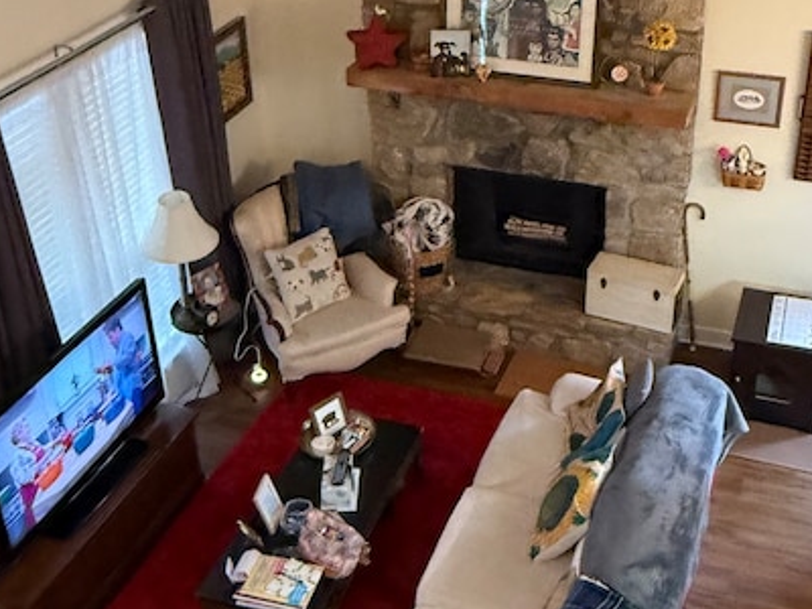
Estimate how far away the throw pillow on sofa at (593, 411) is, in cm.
416.4
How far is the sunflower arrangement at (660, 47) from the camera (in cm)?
485.5
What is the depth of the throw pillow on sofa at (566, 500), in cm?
367.4
